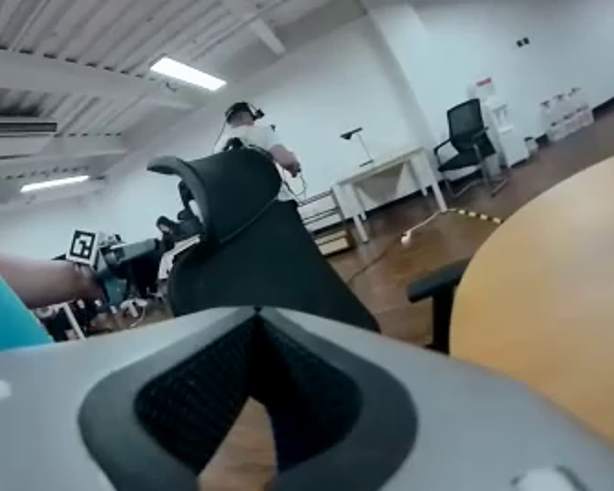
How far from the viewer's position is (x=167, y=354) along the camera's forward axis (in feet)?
0.246

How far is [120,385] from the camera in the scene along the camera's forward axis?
0.061 meters

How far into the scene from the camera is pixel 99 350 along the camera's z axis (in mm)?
70

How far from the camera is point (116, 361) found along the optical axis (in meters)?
0.068

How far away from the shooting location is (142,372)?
66 millimetres

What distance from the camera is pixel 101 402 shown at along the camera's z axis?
0.055 m
